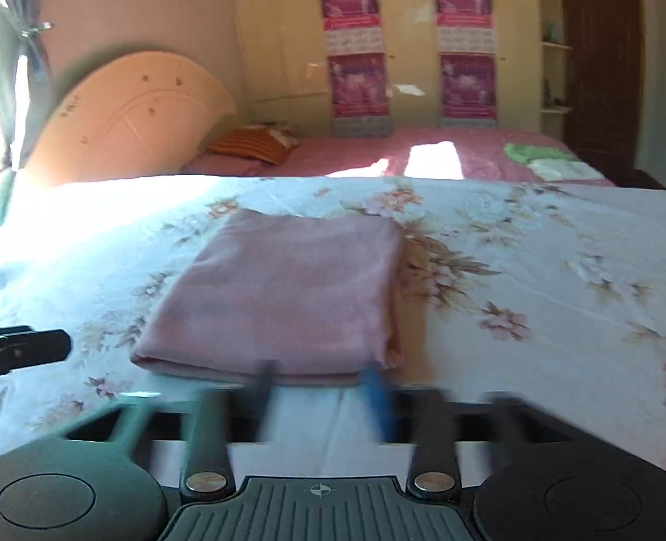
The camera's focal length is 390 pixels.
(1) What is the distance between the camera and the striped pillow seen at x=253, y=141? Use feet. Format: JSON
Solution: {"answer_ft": 6.2}
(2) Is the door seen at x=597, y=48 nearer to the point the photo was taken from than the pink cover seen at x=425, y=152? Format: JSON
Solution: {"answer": false}
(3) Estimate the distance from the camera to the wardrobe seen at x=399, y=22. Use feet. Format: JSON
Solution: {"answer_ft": 7.0}
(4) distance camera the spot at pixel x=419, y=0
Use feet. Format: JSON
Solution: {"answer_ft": 6.7}
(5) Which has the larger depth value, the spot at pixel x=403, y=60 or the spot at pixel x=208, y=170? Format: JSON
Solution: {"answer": "spot at pixel x=403, y=60"}
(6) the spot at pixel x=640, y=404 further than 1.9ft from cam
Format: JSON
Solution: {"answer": false}
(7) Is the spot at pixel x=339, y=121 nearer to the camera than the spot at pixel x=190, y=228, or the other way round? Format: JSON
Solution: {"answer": "spot at pixel x=190, y=228"}
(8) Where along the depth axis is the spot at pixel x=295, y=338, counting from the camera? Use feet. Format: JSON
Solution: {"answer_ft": 1.0}
